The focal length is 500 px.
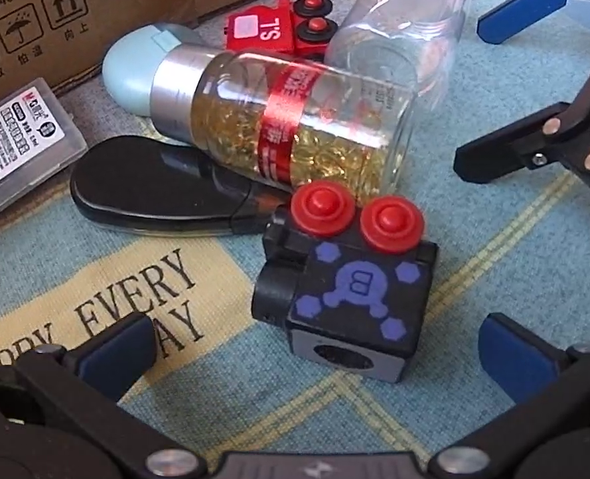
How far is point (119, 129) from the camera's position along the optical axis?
0.21 metres

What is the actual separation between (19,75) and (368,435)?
214 millimetres

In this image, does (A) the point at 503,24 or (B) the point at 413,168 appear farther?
(A) the point at 503,24

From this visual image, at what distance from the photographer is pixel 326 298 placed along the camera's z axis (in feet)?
0.43

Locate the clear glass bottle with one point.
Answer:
(284, 120)

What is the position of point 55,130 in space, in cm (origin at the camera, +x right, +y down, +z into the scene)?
(-9.8, -4.2, 18.1)

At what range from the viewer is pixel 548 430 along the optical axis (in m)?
0.07

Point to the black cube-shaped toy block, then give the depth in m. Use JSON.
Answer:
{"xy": [350, 292], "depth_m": 0.133}

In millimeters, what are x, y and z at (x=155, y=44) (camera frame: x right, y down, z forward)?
(-65, -89, 210)

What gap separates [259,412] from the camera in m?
0.14

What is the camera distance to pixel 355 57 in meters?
0.19

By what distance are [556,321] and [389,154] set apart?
0.08m

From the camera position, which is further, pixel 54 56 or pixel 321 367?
pixel 54 56

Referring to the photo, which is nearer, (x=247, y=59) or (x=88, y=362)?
(x=88, y=362)

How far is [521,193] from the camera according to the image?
18.4 centimetres

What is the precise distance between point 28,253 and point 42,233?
10mm

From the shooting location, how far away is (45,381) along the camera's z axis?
80 millimetres

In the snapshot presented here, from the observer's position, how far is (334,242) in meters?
0.14

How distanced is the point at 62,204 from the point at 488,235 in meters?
0.17
